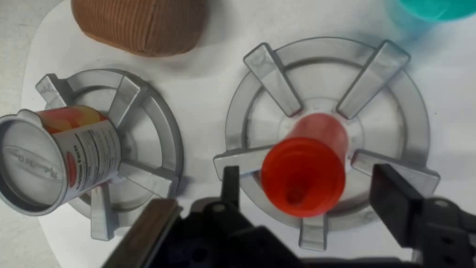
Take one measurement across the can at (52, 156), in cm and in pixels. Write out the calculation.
Physical size ≈ 6.0 cm
Edge pixels: (27, 110), (75, 197)
Size in the image = √((75 − 27)² + (197 − 110)²) = 99 px
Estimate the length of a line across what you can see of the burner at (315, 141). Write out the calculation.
Physical size ≈ 13.9 cm
Edge pixels: (214, 162), (428, 119)
Size in the image = √((428 − 214)² + (162 − 119)²) = 218 px
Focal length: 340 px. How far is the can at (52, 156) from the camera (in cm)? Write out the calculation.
Distance = focal length × physical size / size in the image = 340 × 6.0 / 99 = 20.6 cm
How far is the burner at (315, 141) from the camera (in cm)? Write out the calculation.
Distance = focal length × physical size / size in the image = 340 × 13.9 / 218 = 21.7 cm
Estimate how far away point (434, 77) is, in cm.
21.0
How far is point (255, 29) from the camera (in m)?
0.233
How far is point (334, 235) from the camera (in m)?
0.253
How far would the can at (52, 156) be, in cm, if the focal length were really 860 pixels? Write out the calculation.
Distance = focal length × physical size / size in the image = 860 × 6.0 / 99 = 52.1 cm
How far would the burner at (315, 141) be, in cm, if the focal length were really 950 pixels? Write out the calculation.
Distance = focal length × physical size / size in the image = 950 × 13.9 / 218 = 60.6 cm
